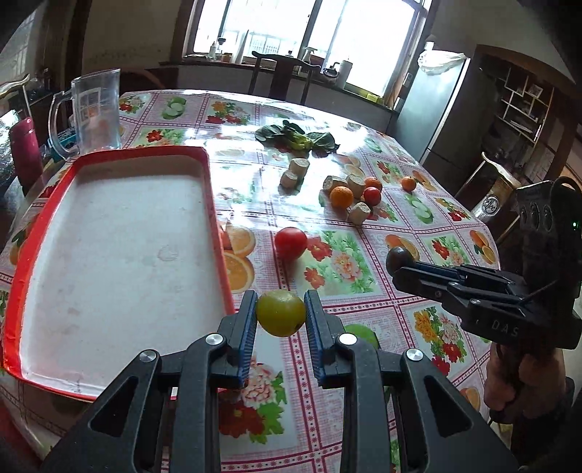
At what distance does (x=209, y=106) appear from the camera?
0.42 meters

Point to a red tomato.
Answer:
(290, 242)

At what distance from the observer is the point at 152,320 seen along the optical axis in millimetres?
145

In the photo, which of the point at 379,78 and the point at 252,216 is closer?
the point at 252,216

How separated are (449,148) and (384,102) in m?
0.71

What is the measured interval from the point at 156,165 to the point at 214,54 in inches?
59.47

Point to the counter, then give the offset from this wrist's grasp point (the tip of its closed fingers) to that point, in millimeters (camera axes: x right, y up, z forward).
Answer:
(364,269), offset (97, -1, 112)

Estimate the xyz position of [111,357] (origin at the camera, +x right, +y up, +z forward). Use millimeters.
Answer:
(-122, -87, 111)

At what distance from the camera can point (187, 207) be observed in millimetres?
239

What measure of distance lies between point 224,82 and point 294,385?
1663mm

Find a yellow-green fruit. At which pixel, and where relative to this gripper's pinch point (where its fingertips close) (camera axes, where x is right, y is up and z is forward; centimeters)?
[281,313], offset (0.1, -0.2, -2.5)

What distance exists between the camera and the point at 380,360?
68 millimetres

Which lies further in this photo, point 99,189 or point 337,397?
point 99,189

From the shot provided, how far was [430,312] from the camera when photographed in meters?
0.22

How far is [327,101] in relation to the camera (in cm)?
143.4

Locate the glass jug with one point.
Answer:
(95, 115)

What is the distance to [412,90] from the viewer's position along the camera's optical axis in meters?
1.29

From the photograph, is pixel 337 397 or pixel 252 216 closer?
pixel 337 397

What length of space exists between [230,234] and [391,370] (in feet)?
0.64

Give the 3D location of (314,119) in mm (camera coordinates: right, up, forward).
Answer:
(91, 308, 520)

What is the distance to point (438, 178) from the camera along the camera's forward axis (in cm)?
131.3
